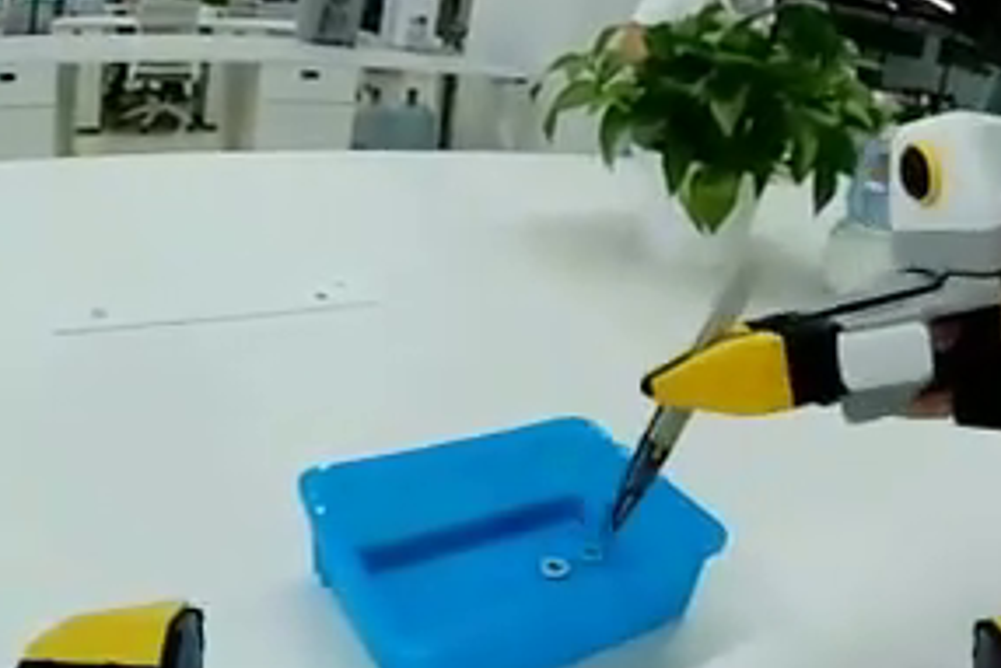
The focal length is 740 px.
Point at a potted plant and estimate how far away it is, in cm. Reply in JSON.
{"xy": [733, 106], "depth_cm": 72.2}
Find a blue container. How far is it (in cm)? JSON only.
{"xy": [442, 536], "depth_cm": 35.2}
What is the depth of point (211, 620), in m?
0.266
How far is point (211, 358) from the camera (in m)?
0.476
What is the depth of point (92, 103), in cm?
377.1
